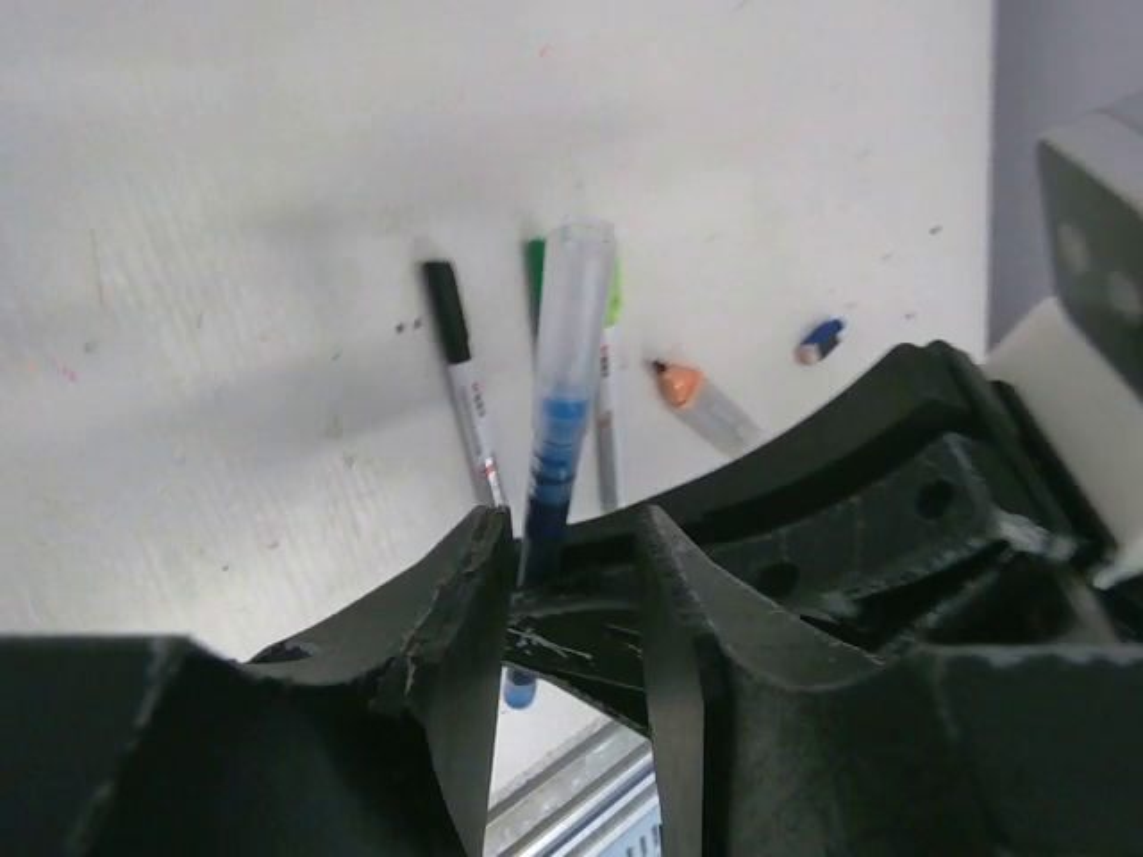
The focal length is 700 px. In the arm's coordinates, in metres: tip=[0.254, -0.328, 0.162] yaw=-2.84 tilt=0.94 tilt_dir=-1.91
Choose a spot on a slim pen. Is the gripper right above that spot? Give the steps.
Slim pen: at (438, 272)
Spot straight below the gripper: (562, 516)
Error right in the image ≈ 0.043 m (as if seen from straight overhead; perspective puts the point's pixel left of the landing spot)
Error up in the image ≈ 0.059 m
Image right, in the arm's axes = (cos(yaw), sin(yaw)) = (cos(-2.84), sin(-2.84)) = (-0.955, -0.297)
Image up, in the arm's axes = (-sin(yaw), cos(yaw)) = (0.297, -0.955)
Move = error right · image right + error up · image up = 0.043 · (-0.955, -0.297) + 0.059 · (0.297, -0.955) = (-0.024, -0.069) m
New position = tip + move = (0.254, -0.328) + (-0.024, -0.069) = (0.230, -0.397) m
Distance to move = √((-0.024)² + (-0.069)²) = 0.073 m
Lined up (within 0.02 m)? 0.073 ≥ 0.02, so no
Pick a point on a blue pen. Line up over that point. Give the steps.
Blue pen: at (581, 249)
Spot straight below the gripper: (562, 516)
Error right in the image ≈ -0.017 m (as if seen from straight overhead; perspective puts the point's pixel right of the landing spot)
Error up in the image ≈ 0.053 m
Image right, in the arm's axes = (cos(yaw), sin(yaw)) = (cos(-2.84), sin(-2.84)) = (-0.955, -0.297)
Image up, in the arm's axes = (-sin(yaw), cos(yaw)) = (0.297, -0.955)
Move = error right · image right + error up · image up = -0.017 · (-0.955, -0.297) + 0.053 · (0.297, -0.955) = (0.032, -0.046) m
New position = tip + move = (0.254, -0.328) + (0.032, -0.046) = (0.286, -0.374) m
Distance to move = √(0.032² + (-0.046)²) = 0.056 m
Lined up already (within 0.02 m)? 0.056 ≥ 0.02, so no
